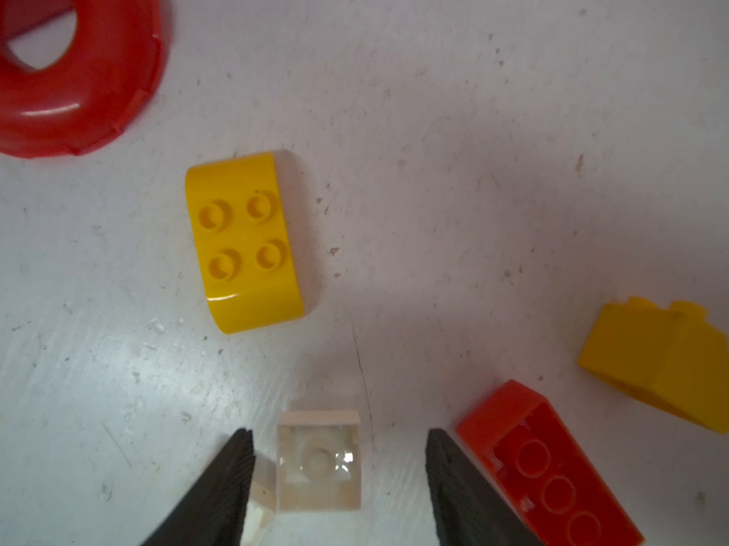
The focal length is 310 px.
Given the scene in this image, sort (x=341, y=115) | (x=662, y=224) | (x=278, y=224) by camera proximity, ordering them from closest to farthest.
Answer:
(x=278, y=224)
(x=341, y=115)
(x=662, y=224)

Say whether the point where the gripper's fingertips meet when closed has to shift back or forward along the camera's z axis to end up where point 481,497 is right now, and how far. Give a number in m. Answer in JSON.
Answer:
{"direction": "back", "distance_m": 0.026}

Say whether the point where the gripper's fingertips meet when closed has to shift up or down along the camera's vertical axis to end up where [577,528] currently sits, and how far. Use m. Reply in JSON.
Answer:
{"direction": "down", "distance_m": 0.039}

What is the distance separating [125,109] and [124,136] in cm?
1.0

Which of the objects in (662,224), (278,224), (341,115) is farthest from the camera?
(662,224)

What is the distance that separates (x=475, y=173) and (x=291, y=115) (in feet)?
0.27

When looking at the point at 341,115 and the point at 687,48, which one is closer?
the point at 341,115

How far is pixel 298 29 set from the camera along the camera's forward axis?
0.12 m

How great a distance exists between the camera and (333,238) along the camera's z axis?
0.13 metres

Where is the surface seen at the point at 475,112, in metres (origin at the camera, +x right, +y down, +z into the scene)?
(0.047, -0.065, 0.137)

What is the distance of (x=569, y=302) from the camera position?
14.4 centimetres

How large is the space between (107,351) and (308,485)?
0.10 m

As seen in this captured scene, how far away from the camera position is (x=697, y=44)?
0.15 metres

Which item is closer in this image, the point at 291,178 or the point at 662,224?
the point at 291,178

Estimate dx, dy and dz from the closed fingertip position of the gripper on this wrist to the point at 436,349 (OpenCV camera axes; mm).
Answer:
(38, -20, 41)

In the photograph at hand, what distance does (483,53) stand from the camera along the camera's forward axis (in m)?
0.14

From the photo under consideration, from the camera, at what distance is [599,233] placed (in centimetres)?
14.6

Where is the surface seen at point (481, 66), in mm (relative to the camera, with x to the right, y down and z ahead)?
(50, -83, 137)

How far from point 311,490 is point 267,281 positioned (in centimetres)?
8.0

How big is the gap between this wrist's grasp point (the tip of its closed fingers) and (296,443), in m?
0.03

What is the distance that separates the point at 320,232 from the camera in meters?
0.13

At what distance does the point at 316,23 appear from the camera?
0.415 feet

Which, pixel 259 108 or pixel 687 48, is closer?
pixel 259 108

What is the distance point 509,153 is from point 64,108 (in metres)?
0.18

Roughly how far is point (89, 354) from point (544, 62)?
0.23m

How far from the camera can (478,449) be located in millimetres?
115

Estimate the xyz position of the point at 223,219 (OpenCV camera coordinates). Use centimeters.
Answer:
(-4.9, -1.7, 10.1)
